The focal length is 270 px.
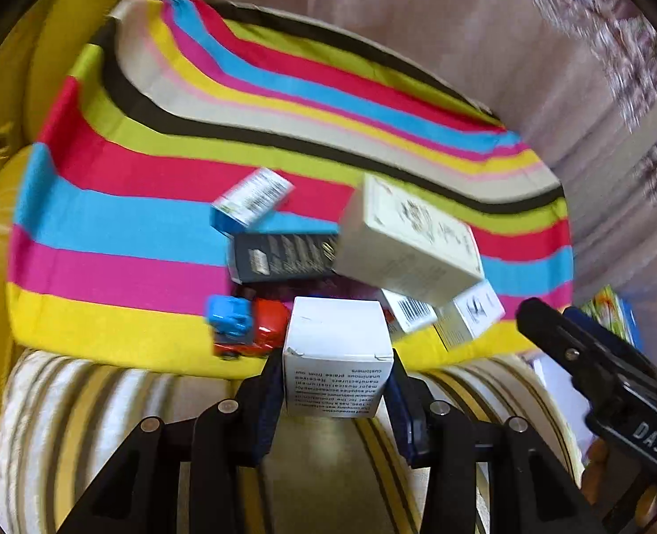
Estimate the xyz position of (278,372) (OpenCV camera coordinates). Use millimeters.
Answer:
(-19, 39, 95)

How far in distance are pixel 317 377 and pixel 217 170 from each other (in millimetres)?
235

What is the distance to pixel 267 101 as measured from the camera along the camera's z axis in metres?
0.376

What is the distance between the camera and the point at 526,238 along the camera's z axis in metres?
0.426

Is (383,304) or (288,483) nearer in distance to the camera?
(288,483)

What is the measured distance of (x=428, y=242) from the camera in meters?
0.158

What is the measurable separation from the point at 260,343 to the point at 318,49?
572mm

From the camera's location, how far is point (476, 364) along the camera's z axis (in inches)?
8.53

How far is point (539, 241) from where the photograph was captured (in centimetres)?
41.7

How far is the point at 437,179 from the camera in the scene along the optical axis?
0.437 metres

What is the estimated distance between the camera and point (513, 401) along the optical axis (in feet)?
0.528

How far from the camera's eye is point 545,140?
0.489 m

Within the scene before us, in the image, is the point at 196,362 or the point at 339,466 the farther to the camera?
the point at 196,362

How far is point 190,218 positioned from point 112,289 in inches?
3.48

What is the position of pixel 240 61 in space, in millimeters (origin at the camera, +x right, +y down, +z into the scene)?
(-165, -389, 389)

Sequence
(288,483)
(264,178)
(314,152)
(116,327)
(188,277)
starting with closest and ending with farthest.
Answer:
(288,483) < (116,327) < (188,277) < (264,178) < (314,152)

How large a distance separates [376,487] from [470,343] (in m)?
0.206

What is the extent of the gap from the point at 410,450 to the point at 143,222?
23.4 centimetres

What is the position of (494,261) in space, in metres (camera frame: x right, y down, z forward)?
(0.257, -0.013, 0.370)

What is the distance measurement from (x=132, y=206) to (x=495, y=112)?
833 mm

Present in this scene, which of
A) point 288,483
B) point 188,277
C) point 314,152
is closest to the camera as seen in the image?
point 288,483

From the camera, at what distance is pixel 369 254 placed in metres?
0.164

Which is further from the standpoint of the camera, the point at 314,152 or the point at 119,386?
the point at 314,152
